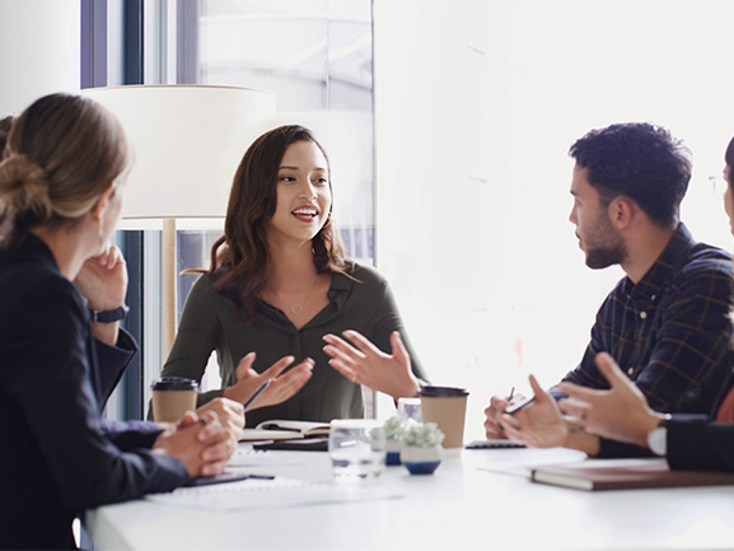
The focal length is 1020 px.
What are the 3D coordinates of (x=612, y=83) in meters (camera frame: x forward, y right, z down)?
(4.02, 0.96, -0.75)

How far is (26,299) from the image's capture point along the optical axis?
1.46 m

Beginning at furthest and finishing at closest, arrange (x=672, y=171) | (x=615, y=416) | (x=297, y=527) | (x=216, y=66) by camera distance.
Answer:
1. (x=216, y=66)
2. (x=672, y=171)
3. (x=615, y=416)
4. (x=297, y=527)

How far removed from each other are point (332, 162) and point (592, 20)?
1.17 m

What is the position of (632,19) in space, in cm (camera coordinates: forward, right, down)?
(398, 102, -99)

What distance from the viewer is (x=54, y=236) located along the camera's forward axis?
1602 millimetres

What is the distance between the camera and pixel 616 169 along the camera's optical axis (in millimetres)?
2679

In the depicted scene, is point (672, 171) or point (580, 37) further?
point (580, 37)

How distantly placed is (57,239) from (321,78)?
3.00 meters

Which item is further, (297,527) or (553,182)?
(553,182)

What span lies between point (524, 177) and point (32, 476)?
10.4 ft

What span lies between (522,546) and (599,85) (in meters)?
3.11

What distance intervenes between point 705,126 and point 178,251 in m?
2.28

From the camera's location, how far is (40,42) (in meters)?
3.67

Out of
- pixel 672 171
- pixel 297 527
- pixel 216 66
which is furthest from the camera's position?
pixel 216 66

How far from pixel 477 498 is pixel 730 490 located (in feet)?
1.31

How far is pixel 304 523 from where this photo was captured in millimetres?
1351

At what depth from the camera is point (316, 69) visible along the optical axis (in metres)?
4.48

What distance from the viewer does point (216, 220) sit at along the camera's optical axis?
3810 millimetres

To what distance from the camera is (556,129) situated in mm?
4183

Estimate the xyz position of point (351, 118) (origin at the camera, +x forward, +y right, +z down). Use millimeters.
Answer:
(4474, -67, -687)

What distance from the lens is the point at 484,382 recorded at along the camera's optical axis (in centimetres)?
452

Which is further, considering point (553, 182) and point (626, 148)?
point (553, 182)
